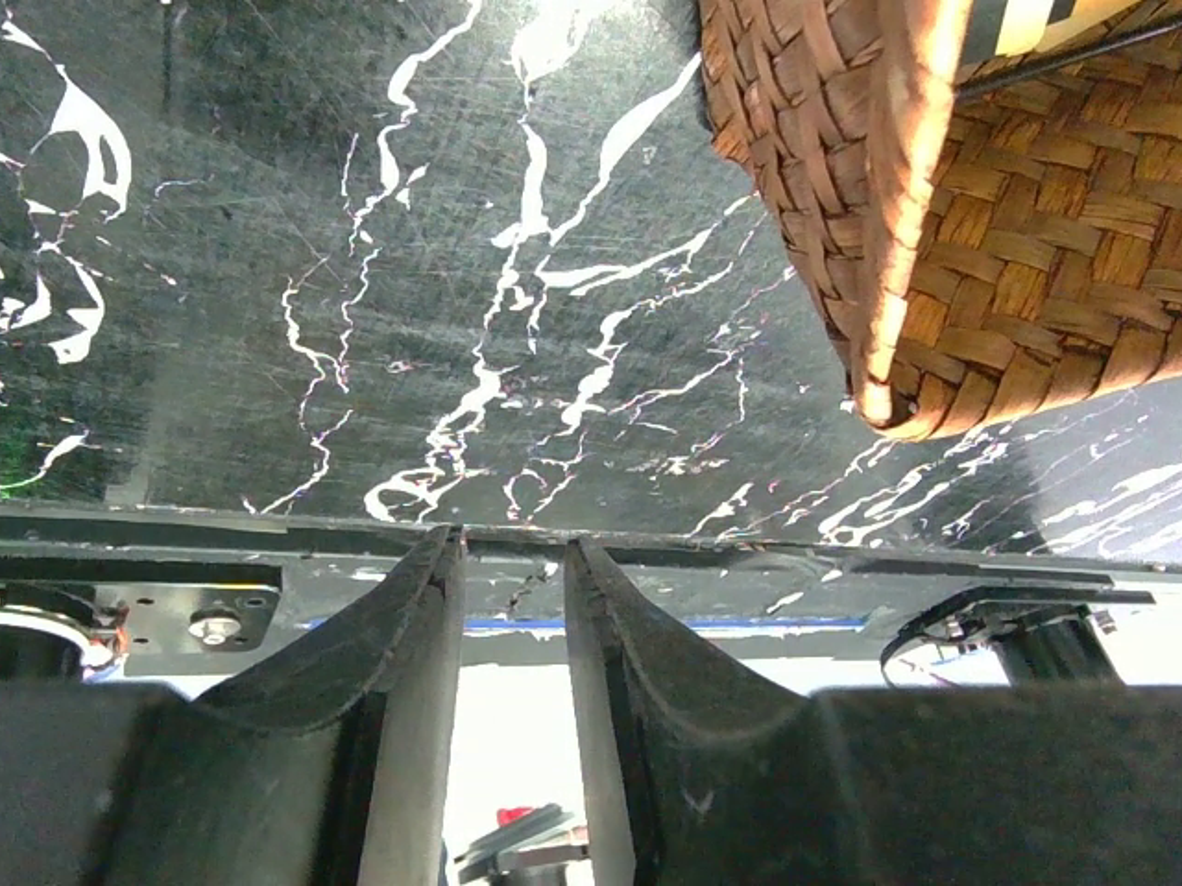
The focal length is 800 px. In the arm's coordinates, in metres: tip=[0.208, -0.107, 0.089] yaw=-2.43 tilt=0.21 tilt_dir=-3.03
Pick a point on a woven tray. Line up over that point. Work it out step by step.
Woven tray: at (1051, 235)
Spot straight below the gripper: (458, 263)
Error right in the image ≈ 0.091 m
Error up in the image ≈ 0.049 m
Image right, in the arm's axes = (cos(yaw), sin(yaw)) = (cos(-2.43), sin(-2.43)) = (-0.757, -0.653)
Image up, in the arm's axes = (-sin(yaw), cos(yaw)) = (0.653, -0.757)
Move = error right × image right + error up × image up = 0.091 × (-0.757, -0.653) + 0.049 × (0.653, -0.757) = (-0.037, -0.097) m
New position = tip + move = (0.208, -0.107) + (-0.037, -0.097) = (0.171, -0.204) m
Length of the move = √((-0.037)² + (-0.097)²) = 0.104 m
Lined up already (within 0.02 m)? 0.104 ≥ 0.02, so no
